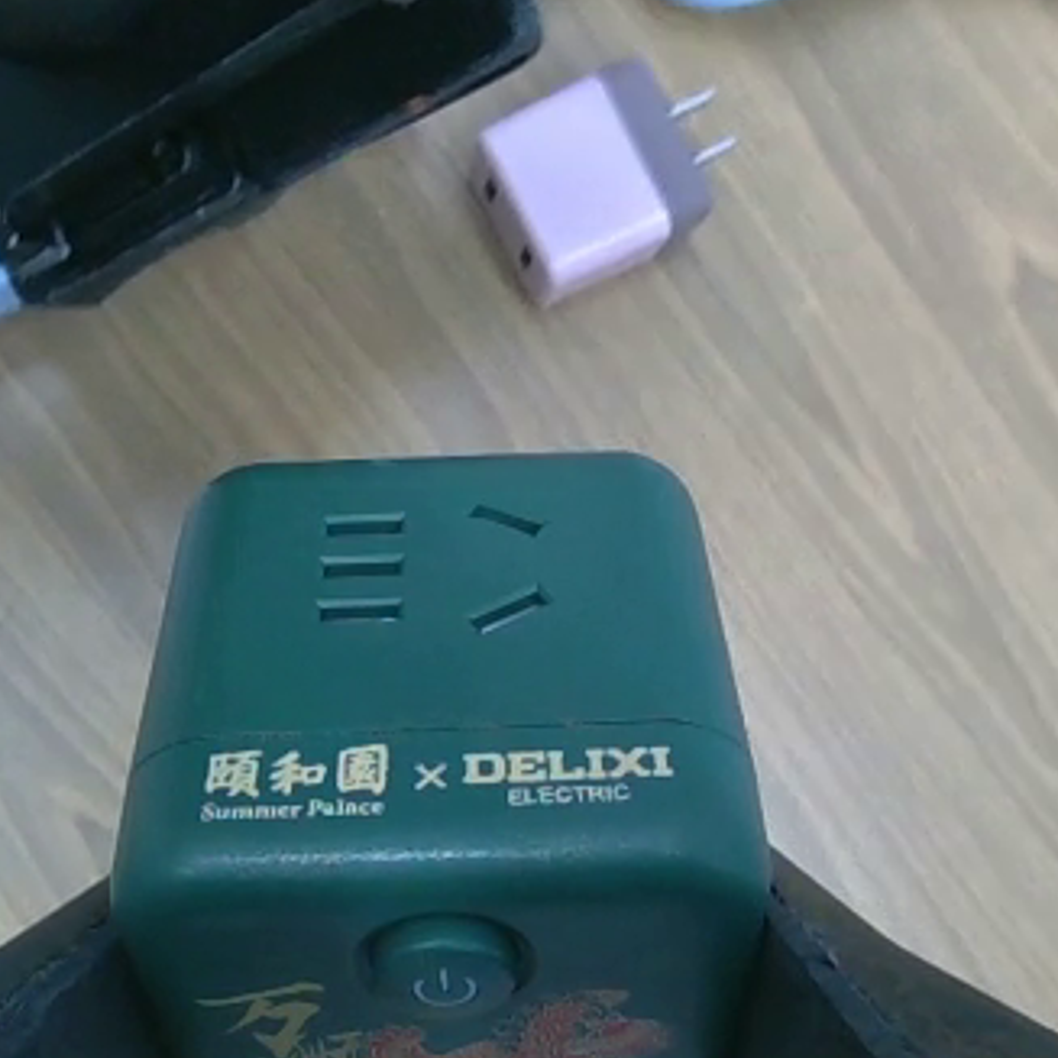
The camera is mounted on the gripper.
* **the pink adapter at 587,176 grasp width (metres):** 0.048
